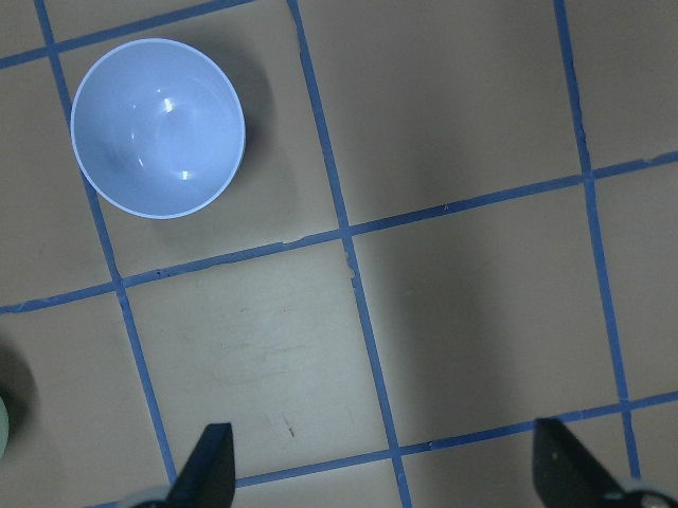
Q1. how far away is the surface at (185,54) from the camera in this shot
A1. 41 cm

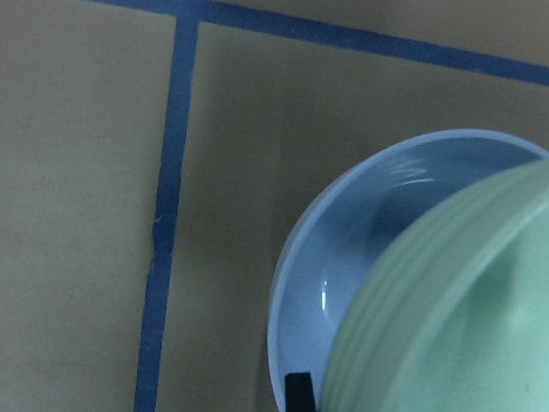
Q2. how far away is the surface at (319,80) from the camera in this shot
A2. 26 cm

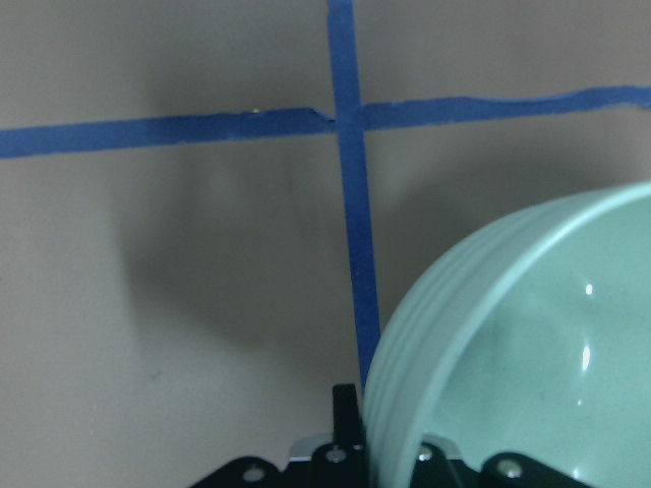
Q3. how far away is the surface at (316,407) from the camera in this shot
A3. 19 cm

